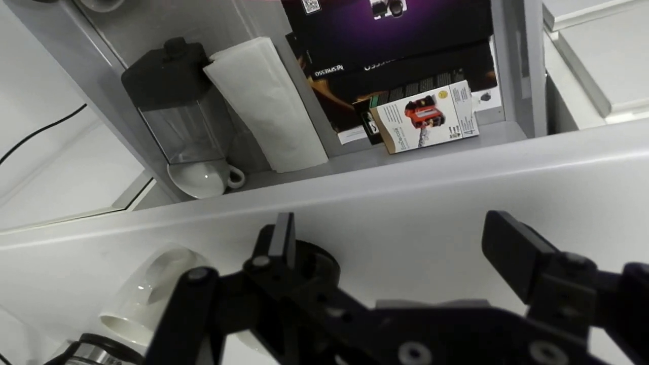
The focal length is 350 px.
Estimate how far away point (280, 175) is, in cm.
55.7
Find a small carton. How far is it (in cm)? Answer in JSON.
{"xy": [426, 116], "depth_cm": 41.0}
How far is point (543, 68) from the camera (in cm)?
31.8
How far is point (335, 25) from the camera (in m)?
0.394
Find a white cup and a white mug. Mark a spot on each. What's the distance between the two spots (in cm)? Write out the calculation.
White cup: pixel (200, 178), depth ≈ 59.2 cm
White mug: pixel (152, 294), depth ≈ 35.6 cm
Difference across the image ≈ 12.6 cm
Depth difference = 59.2 − 35.6 = 23.6 cm
Straight-line distance = √(difference across the image² + depth difference²) = √(12.6² + 23.6²) = 26.8 cm
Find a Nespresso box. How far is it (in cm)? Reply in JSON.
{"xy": [385, 35], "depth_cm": 38.9}
